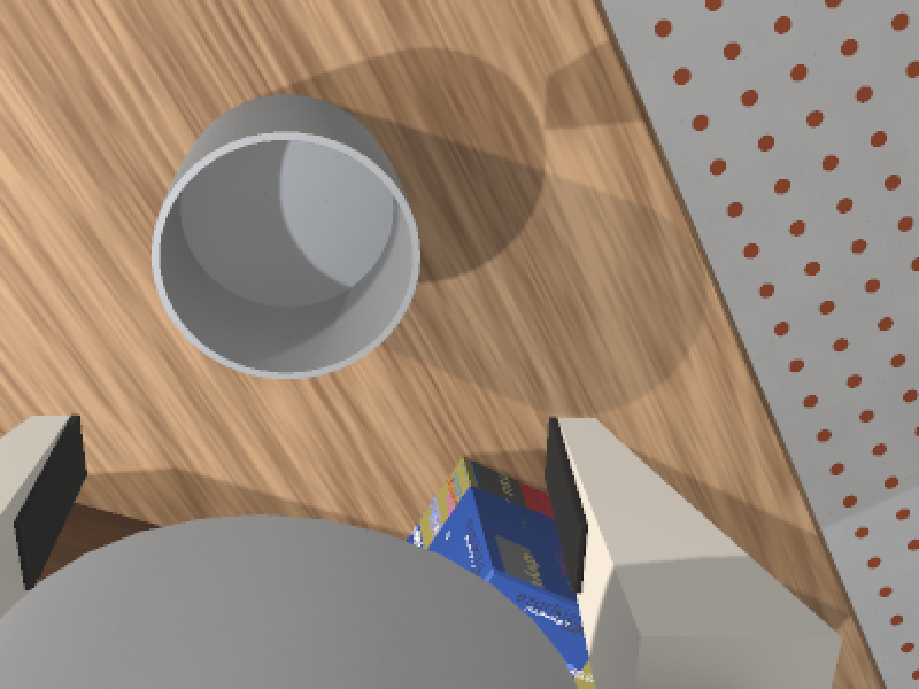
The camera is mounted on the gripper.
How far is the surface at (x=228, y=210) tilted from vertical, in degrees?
90
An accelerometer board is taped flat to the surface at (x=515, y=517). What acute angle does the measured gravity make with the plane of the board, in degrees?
0
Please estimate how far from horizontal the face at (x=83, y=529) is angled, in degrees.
90
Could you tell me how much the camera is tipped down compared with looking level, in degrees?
62
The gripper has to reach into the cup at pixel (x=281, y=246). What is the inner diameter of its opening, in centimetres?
5.2
